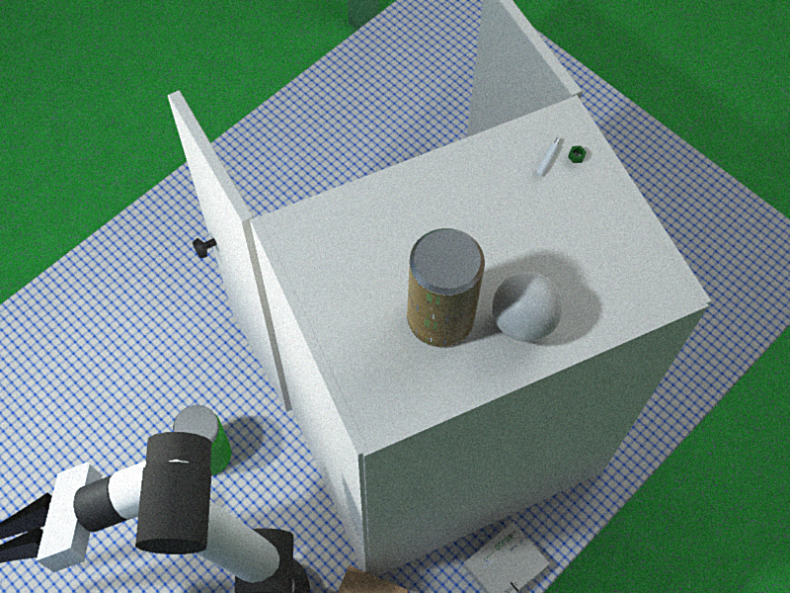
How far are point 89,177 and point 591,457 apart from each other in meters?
1.648

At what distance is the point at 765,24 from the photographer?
2846mm

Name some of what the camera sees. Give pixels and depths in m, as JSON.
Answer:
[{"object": "can", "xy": [443, 287], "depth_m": 0.913}, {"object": "box", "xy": [507, 562], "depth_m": 1.460}]

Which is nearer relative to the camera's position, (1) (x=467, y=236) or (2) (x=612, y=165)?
(1) (x=467, y=236)

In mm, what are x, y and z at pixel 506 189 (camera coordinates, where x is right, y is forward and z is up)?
(115, 1101, 111)

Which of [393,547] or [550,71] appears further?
[393,547]

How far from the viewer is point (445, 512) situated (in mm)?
1320

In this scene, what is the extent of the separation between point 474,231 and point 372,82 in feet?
2.762

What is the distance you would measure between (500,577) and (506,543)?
0.048 meters

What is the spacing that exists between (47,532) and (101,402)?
1.420ft

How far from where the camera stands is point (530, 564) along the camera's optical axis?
1459mm

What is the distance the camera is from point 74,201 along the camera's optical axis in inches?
101.62

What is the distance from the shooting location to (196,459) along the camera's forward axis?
3.717 ft

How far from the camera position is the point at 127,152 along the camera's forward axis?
2.644m

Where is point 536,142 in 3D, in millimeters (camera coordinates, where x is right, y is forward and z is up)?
(151, 1127, 163)

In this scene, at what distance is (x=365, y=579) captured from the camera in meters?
1.411

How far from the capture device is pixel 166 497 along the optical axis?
40.77 inches

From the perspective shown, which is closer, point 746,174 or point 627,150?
point 627,150
